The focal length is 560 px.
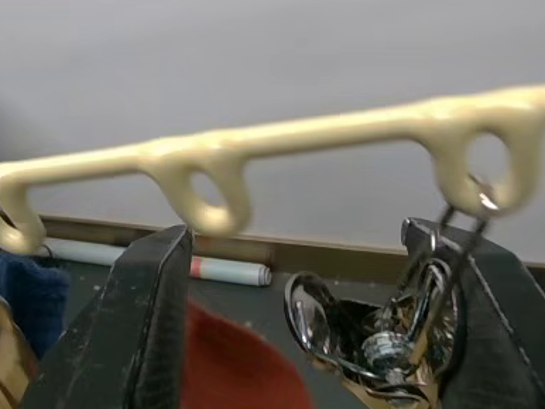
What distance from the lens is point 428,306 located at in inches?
3.37

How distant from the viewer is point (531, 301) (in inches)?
2.87

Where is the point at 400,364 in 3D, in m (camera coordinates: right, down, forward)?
(0.020, 0.025, 0.089)

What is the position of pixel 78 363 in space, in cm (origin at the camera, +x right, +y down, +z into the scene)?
(-2.3, 1.9, 6.4)

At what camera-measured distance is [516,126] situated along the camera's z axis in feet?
0.275

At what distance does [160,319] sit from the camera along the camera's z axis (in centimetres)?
7.3

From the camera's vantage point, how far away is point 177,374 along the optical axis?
8.0cm

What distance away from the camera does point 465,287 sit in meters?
0.080

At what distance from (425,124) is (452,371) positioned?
37 millimetres

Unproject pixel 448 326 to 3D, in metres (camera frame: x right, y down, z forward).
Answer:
(0.025, 0.018, 0.082)

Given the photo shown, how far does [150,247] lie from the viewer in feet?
0.287

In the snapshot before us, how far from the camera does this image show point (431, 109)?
0.277 feet

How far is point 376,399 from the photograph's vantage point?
0.299 ft
